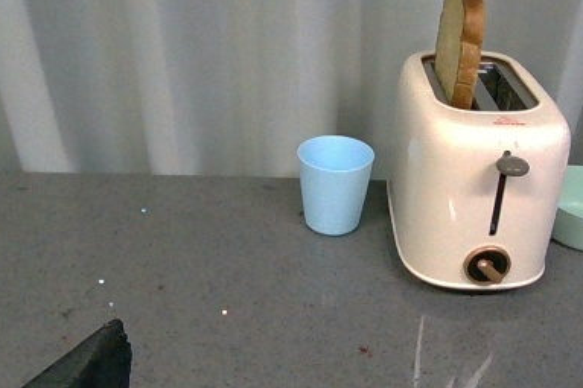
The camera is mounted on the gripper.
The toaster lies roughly 400 millimeters from the fingertips.
